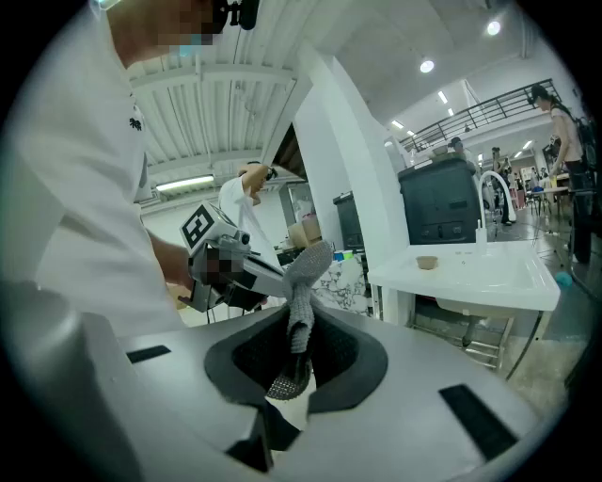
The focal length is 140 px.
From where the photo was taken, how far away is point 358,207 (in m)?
0.883

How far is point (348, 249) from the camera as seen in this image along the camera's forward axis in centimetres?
152.0

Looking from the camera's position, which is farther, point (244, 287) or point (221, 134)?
point (221, 134)

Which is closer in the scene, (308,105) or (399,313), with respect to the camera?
(399,313)

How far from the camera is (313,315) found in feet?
0.293

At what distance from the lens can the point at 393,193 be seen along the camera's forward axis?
0.776 m

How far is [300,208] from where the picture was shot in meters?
2.435

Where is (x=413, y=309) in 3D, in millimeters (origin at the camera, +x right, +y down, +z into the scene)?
(790, 498, 775)

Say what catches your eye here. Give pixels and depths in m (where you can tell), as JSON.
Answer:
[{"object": "bowl", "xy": [427, 263], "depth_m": 0.565}, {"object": "grey mesh cloth", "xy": [302, 281]}]

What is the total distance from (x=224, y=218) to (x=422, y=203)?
1168mm

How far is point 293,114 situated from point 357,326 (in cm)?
225.8

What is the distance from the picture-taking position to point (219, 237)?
0.556ft

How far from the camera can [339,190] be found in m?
1.603

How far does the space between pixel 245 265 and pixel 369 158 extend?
34.51 inches

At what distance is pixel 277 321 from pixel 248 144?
9.556 ft

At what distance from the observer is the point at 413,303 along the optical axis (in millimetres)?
777

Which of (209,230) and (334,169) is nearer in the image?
(209,230)

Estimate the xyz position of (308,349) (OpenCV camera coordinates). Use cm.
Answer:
(0.5, 7.9, 8.5)
